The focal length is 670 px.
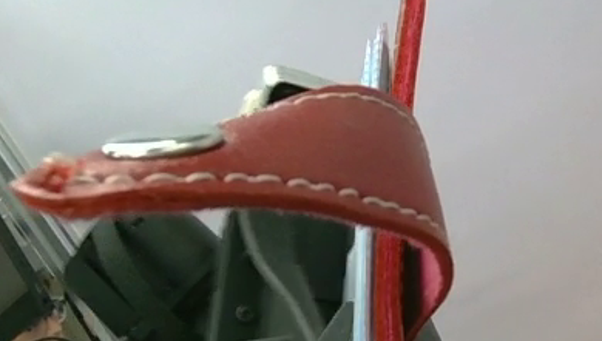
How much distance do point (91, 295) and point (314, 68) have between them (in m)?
0.362

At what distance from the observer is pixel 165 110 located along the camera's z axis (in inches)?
27.77

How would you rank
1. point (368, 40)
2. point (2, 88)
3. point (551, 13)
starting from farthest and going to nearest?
point (2, 88)
point (368, 40)
point (551, 13)

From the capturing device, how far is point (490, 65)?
62.0cm

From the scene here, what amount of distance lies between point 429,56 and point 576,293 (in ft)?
0.905

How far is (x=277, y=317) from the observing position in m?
0.256

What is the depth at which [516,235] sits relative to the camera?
63.2 cm

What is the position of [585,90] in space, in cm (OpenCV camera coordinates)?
(26.7, -7.7, 59.9)

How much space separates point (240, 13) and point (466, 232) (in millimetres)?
306

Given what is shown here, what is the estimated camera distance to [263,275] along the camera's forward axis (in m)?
0.254

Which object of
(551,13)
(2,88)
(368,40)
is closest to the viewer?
(551,13)

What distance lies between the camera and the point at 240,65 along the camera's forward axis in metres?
0.680

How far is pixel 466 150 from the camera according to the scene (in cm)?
63.5

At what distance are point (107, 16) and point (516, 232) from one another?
45.5cm

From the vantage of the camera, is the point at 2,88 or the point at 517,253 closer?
the point at 517,253

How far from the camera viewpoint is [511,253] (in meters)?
0.635

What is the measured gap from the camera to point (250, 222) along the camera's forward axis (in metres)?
0.274

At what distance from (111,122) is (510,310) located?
448mm

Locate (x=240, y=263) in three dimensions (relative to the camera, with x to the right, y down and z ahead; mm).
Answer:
(-24, 38, 278)

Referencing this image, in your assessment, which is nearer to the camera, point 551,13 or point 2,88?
point 551,13

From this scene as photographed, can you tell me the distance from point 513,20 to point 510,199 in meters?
0.169

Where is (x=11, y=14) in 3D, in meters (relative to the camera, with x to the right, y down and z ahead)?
(-0.282, -0.152, 0.733)
